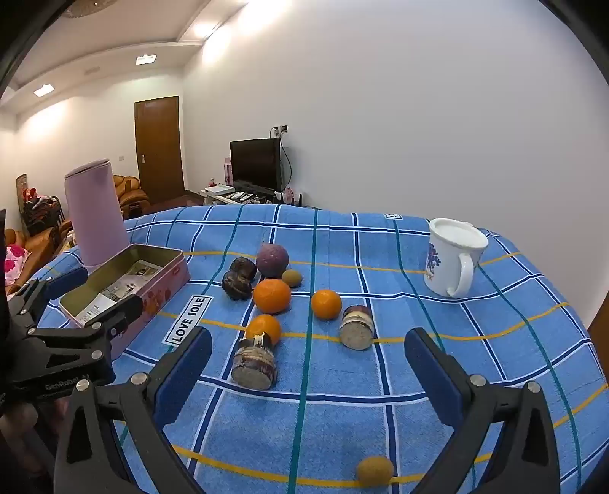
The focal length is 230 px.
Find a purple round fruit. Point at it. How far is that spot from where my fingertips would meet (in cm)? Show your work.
Where the fingertips would meet: pixel (309, 326), depth ≈ 12.9 cm
Purple round fruit: pixel (271, 259), depth ≈ 33.3 cm
Ahead = object depth - fingertip depth = 33.3 - 12.9 = 20.4 cm
Right of the fingertips ≈ -5.3 cm
Down from the fingertips ≈ -4.0 cm
Total distance = √(ahead² + right² + down²) = √(20.4² + (-5.3)² + (-4.0)²) = 21.5 cm
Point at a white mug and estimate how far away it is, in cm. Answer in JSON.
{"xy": [457, 246], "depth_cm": 26.5}
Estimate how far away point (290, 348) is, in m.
0.237
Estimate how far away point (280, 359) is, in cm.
22.4
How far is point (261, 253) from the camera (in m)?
0.339
